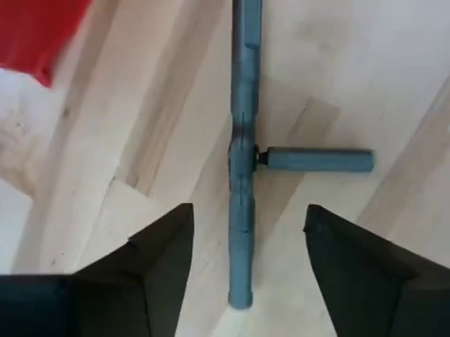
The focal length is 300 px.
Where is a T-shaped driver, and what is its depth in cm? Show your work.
Position in the image: (241, 160)
Endpoints: (229, 155), (373, 157)
Size in pixels = √((373 - 229)² + (157 - 155)²) = 144 px
True size ≈ 5.8 cm
Depth = focal length × true size / size in pixels = 300 × 5.8 / 144 = 12.1 cm
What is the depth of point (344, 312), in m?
0.078
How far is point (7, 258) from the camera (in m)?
0.183
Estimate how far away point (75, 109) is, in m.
0.159
